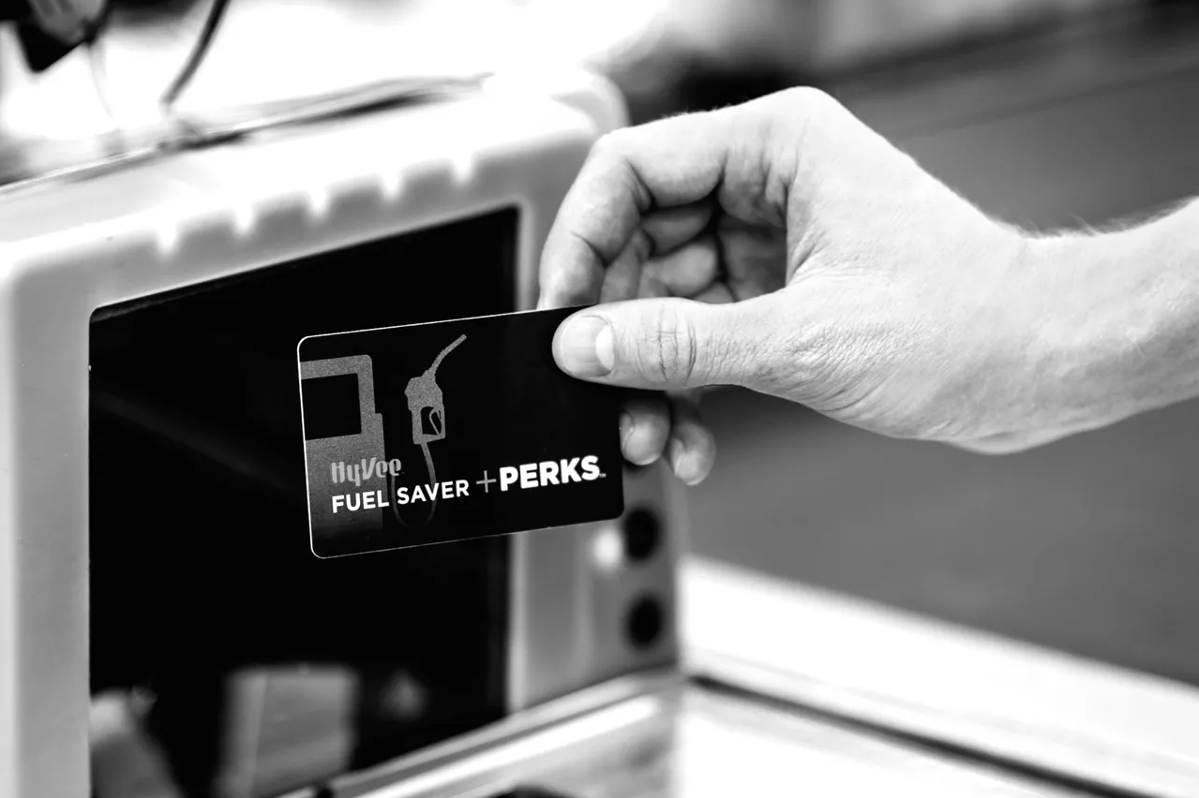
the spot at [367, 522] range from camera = 105.8 cm
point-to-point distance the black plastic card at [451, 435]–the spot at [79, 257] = 10.7 cm
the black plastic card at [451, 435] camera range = 106.2 cm
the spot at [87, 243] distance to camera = 104.1 cm
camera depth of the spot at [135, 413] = 107.4 cm
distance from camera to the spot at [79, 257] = 103.9 cm
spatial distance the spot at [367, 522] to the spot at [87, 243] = 10.1 cm
